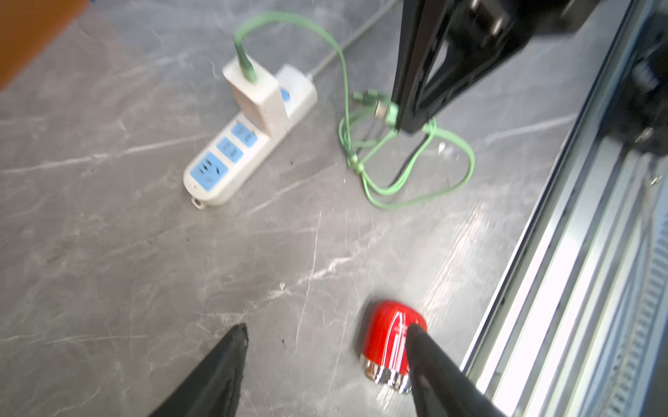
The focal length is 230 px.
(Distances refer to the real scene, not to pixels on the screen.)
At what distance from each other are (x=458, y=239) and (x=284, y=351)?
0.736 feet

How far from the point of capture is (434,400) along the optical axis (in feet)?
0.255

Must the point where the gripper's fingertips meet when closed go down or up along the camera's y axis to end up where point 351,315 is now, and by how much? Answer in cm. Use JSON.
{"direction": "down", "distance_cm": 6.2}

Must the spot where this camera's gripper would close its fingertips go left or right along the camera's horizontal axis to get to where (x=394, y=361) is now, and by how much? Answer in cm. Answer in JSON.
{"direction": "right", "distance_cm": 6.1}

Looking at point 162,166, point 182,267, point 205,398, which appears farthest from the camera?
point 162,166

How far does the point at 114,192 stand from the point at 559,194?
0.544 metres

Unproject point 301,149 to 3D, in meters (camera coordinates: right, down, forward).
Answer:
(-0.033, -0.066, 0.300)

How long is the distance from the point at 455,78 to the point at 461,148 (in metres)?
0.161

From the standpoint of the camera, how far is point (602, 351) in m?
0.235

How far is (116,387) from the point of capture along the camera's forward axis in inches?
9.76

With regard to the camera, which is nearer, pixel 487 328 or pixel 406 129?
pixel 406 129

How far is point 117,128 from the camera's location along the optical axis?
12.60 inches

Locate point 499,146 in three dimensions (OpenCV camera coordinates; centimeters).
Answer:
(21.2, -6.7, 28.8)

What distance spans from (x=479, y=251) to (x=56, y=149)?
21.80 inches

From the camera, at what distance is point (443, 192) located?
0.279 metres

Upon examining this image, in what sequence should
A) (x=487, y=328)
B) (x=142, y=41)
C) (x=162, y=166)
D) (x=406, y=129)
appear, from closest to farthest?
(x=406, y=129)
(x=487, y=328)
(x=162, y=166)
(x=142, y=41)

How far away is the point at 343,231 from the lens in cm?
27.4

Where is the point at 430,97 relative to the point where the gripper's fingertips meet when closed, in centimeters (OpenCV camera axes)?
(6.9, -11.7, 6.1)

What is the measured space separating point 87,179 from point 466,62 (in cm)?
43.5

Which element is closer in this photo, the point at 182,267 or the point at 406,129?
the point at 406,129

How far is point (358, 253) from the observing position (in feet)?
0.879

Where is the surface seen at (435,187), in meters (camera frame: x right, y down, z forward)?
(0.130, -0.019, 0.281)

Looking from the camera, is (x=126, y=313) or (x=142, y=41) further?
(x=142, y=41)

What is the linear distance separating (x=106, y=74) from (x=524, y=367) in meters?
0.628

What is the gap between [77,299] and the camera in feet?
0.888

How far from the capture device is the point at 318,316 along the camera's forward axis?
255 mm

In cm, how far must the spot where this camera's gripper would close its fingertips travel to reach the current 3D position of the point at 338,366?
18.3
